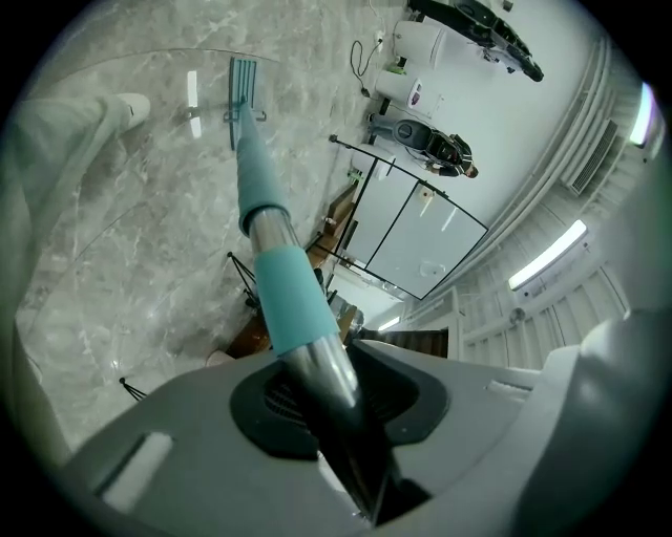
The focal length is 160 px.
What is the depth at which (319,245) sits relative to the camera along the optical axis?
2.108 meters

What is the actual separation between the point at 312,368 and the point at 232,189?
79.9cm

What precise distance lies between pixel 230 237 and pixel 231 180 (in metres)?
0.299

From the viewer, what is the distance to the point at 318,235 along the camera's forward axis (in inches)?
91.94

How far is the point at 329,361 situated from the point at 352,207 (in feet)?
9.538

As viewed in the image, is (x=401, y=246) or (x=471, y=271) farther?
(x=471, y=271)

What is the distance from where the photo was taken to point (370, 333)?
375.6cm

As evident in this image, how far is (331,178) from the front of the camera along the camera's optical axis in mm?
1655

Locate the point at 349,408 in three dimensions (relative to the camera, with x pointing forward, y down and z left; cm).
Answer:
(6.0, 6.7, -0.6)

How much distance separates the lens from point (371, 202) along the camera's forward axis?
109.41 inches

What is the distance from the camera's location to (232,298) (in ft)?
3.295

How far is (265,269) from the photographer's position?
86 mm

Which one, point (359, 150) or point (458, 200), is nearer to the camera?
point (359, 150)

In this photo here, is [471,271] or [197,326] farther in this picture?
[471,271]

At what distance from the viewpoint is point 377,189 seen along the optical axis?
258.8 cm

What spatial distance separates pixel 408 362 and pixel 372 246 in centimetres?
340.1

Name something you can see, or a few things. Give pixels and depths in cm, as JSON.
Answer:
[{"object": "mop handle", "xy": [276, 274], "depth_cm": 8.4}]

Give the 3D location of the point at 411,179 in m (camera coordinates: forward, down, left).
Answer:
(2.284, -1.442, -1.231)
